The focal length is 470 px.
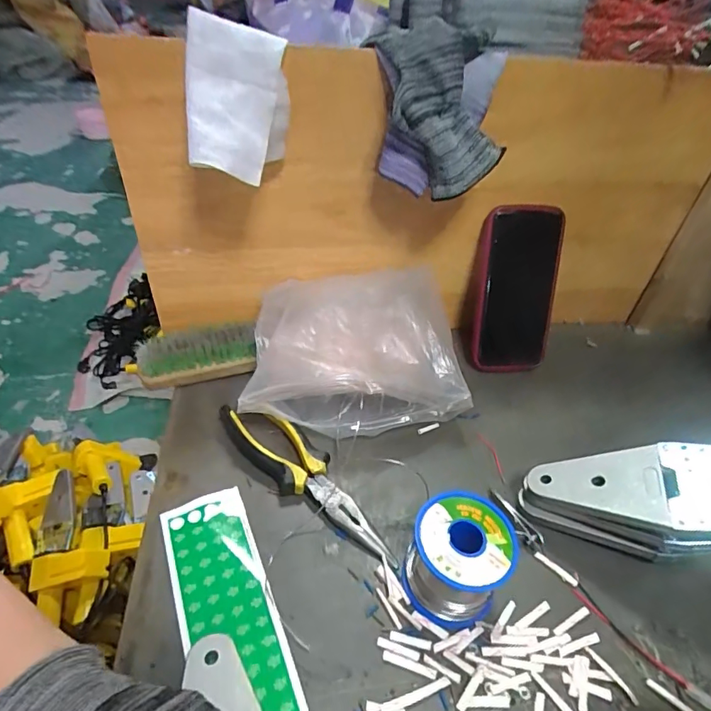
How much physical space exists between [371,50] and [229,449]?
1.173 ft

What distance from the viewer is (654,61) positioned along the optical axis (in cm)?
41.0

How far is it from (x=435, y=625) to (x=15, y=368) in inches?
68.62

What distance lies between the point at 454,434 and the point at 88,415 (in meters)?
1.35

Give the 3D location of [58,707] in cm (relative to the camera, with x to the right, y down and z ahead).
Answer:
(-13.4, 15.9, 21.4)

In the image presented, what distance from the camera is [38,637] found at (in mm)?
254

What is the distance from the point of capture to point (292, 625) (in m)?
0.31

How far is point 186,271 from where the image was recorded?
46.0 cm

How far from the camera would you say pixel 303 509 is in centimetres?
37.8

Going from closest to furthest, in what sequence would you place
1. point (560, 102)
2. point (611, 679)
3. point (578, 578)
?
point (611, 679) < point (578, 578) < point (560, 102)

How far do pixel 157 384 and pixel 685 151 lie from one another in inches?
22.23

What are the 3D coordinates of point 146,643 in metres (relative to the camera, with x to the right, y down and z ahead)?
(-0.134, 0.185, 0.304)

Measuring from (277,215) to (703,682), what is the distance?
1.561 feet

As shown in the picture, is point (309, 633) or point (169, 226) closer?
point (309, 633)

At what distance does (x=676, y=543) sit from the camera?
33.0 centimetres

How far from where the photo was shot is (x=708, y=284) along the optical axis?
22.17 inches

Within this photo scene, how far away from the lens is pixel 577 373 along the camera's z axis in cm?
53.3

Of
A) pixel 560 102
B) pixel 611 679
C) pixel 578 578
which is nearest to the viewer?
pixel 611 679

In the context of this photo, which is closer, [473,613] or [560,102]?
[473,613]

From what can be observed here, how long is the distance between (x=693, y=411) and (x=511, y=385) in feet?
0.66

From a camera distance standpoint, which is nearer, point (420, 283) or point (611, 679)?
point (611, 679)

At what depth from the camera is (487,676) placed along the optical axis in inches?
11.79

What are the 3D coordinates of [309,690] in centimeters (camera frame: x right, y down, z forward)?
(-2.8, 20.5, 28.9)
